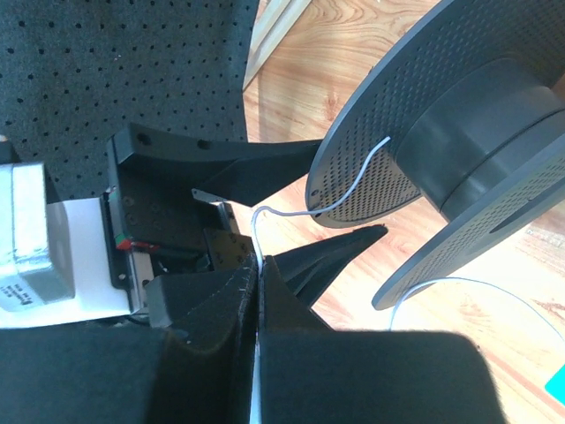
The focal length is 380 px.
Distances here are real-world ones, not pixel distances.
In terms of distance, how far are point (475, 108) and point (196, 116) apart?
0.358m

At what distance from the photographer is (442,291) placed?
0.372 meters

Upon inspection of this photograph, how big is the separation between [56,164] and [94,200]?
0.259m

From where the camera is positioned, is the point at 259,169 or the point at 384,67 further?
the point at 259,169

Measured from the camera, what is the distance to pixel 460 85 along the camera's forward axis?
0.178m

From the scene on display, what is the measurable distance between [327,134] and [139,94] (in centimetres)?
30.8

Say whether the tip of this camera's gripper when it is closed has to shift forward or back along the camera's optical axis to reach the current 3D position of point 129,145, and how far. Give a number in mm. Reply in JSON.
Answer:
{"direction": "forward", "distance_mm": 30}

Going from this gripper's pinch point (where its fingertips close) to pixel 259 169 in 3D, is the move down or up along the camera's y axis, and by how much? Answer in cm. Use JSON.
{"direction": "up", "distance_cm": 4.3}

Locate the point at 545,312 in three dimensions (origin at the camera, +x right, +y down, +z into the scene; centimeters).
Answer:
(20.7, 7.9, 30.0)

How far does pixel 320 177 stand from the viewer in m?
0.191

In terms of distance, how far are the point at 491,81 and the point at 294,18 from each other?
1.047 ft

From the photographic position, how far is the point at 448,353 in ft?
0.105

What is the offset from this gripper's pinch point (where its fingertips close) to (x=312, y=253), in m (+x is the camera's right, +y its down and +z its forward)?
(0.023, 0.001, 0.037)

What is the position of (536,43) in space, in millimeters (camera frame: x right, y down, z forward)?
(124, -82, 185)

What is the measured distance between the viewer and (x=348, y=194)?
0.223 meters

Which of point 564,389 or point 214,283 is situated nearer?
point 214,283

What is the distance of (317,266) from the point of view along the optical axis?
0.642 feet

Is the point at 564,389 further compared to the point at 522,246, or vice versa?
the point at 522,246

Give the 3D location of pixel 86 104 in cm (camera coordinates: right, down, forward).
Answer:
(-19.2, -10.5, 36.7)

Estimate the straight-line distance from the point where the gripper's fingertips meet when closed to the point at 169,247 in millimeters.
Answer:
56

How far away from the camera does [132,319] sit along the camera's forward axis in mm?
166

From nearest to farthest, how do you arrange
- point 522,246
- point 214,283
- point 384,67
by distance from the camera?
1. point 384,67
2. point 214,283
3. point 522,246

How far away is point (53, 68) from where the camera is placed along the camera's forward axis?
0.320m

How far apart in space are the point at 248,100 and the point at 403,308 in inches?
14.26

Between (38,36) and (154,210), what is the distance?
226 millimetres

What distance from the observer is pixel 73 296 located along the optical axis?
14.9cm

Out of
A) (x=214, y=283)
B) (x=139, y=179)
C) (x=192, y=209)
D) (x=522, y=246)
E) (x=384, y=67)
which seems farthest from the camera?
(x=522, y=246)
